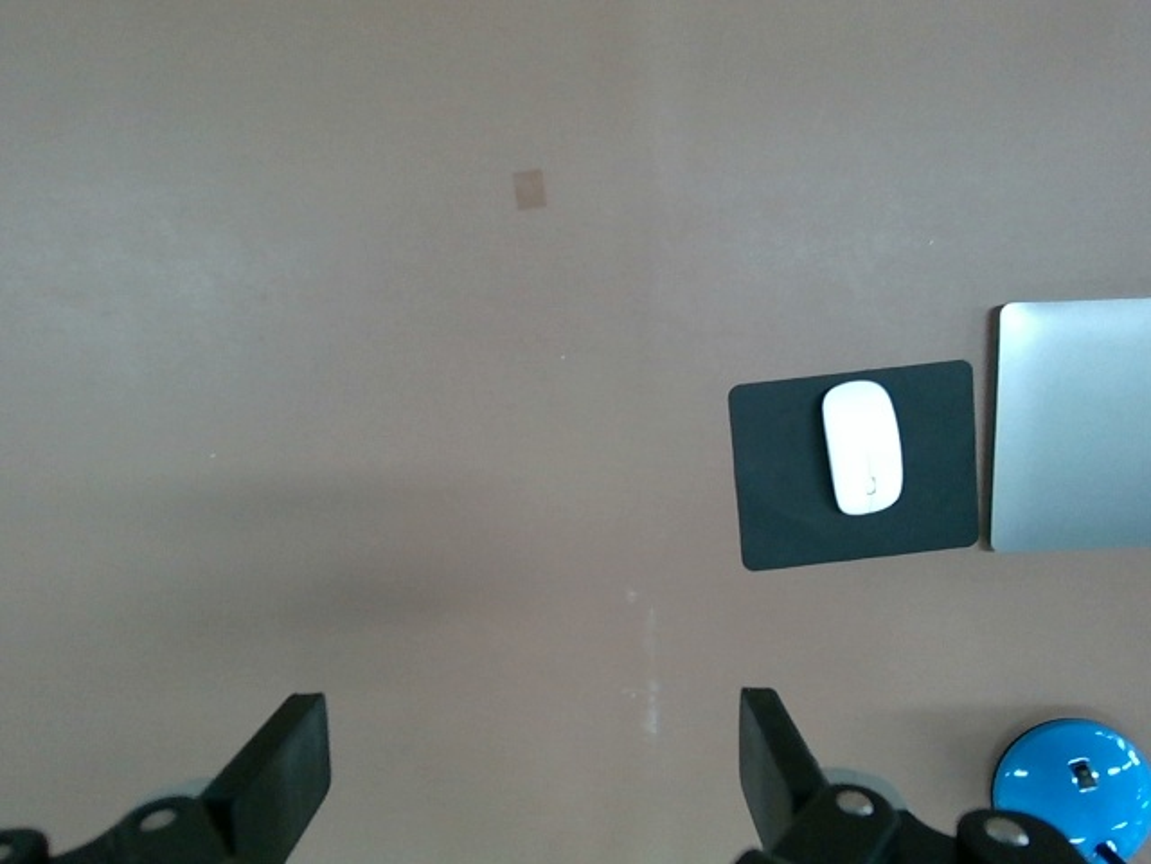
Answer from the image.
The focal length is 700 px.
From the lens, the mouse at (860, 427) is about 22.4 inches away.
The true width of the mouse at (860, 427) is 2.4 inches.
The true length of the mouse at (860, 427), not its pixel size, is 4.4 inches.
